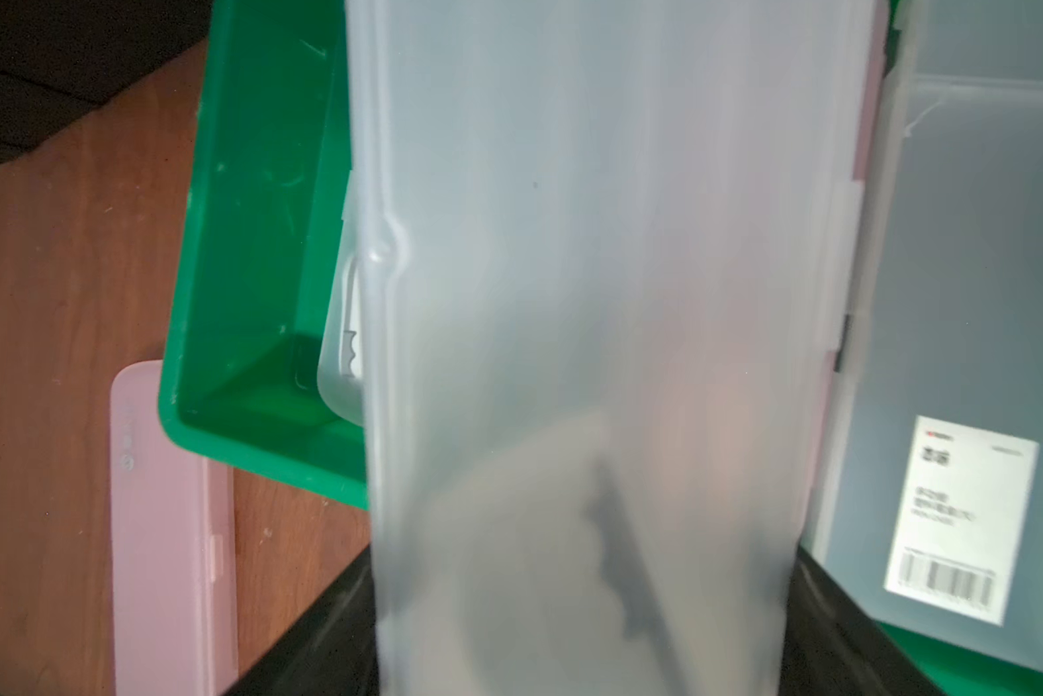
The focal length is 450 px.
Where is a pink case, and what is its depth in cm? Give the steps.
Pixel: (170, 487)
Edges: (112, 538), (232, 535)
Size in the image = √((232 − 112)² + (538 − 535)²) = 120 px
True size ≈ 7.4 cm
Distance = focal length × true size ÷ size in the image = 450 × 7.4 ÷ 120 = 27.8 cm
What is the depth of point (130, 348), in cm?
28.5
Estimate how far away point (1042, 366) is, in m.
0.141
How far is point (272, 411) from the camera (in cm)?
23.8
